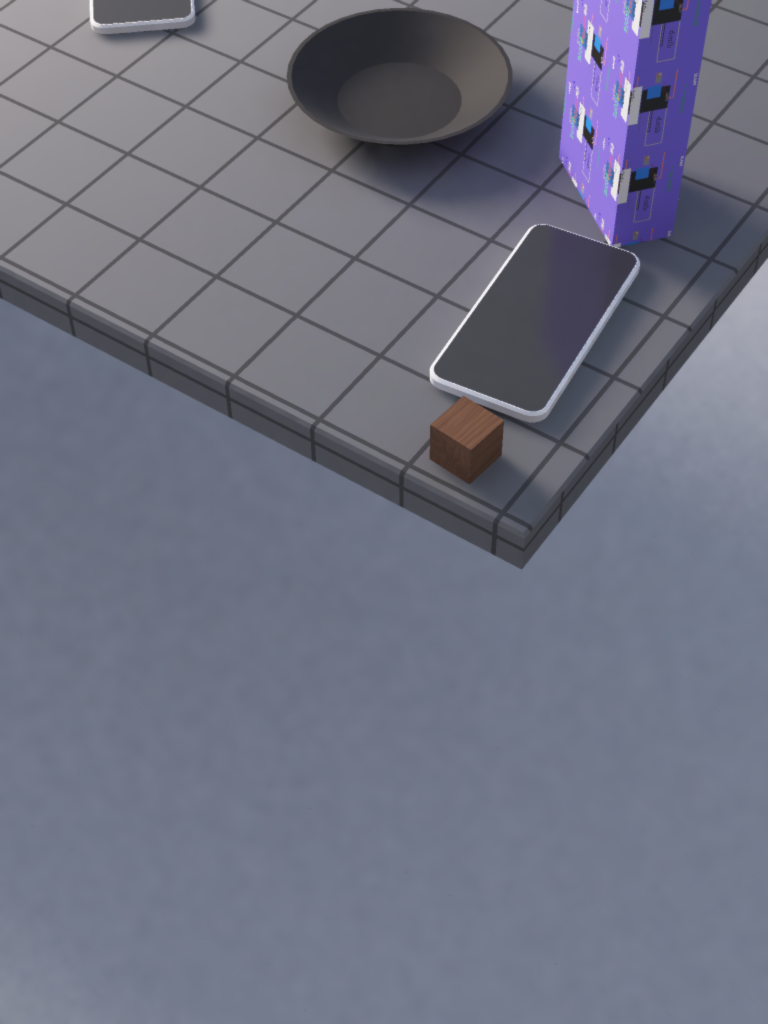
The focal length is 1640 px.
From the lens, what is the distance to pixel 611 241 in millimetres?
979

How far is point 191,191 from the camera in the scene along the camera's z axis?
3.345ft

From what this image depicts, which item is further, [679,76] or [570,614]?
[570,614]

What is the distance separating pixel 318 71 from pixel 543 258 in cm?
22.4

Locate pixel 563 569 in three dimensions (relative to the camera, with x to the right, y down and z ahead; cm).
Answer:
(18.2, 5.8, 166.3)

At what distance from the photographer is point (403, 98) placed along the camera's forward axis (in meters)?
1.07

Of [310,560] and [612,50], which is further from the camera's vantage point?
[310,560]

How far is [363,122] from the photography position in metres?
1.05

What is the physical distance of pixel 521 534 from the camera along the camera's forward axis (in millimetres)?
846

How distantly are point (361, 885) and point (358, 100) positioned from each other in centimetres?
70.5

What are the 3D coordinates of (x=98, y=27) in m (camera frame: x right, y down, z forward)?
(-0.195, -0.331, 1.120)

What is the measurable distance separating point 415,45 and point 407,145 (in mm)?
99

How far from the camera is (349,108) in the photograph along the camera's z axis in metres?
1.06

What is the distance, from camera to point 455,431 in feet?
2.80

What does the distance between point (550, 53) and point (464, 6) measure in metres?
0.08

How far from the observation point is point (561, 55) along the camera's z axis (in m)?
1.11

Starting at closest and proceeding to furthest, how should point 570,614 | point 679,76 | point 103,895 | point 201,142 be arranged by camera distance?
point 679,76 → point 201,142 → point 103,895 → point 570,614
